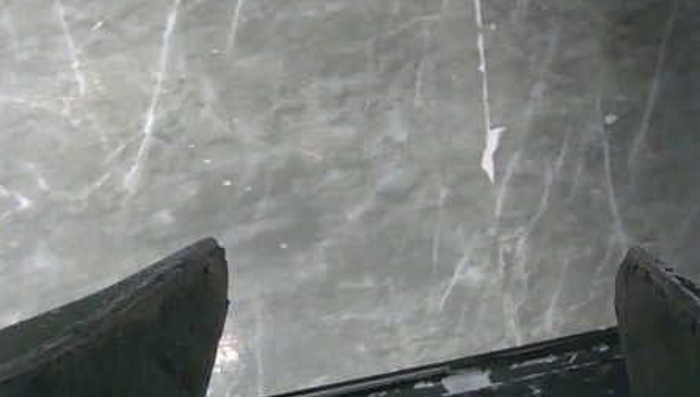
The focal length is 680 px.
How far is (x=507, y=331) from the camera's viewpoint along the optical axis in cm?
40.6

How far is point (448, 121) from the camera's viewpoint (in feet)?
1.274

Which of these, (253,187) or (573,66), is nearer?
(253,187)

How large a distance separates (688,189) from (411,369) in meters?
0.218

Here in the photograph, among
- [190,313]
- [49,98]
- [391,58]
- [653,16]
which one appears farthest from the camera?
[653,16]

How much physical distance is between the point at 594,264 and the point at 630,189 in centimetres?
5.4

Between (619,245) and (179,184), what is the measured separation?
0.267m

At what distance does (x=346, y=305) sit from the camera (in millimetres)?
385

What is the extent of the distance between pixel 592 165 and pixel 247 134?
0.210 metres

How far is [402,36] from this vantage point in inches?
14.93

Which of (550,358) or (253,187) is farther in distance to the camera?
(550,358)

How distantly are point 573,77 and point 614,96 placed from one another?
3.2 centimetres

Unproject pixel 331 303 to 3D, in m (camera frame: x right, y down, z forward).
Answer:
(-0.008, 0.058, 0.383)

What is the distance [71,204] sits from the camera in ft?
1.161

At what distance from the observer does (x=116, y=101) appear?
0.354 metres

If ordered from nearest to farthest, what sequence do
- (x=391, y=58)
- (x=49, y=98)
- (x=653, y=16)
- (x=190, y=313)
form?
(x=190, y=313) < (x=49, y=98) < (x=391, y=58) < (x=653, y=16)

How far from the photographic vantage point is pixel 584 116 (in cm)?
40.5

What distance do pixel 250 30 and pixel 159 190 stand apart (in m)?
0.095

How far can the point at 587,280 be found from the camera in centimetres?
41.4

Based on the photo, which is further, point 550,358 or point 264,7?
point 550,358

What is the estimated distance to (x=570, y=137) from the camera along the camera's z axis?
40.4cm

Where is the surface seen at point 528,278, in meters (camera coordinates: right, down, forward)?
(0.110, 0.049, 0.406)

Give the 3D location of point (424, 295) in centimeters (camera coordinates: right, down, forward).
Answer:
(4.4, 5.6, 39.4)
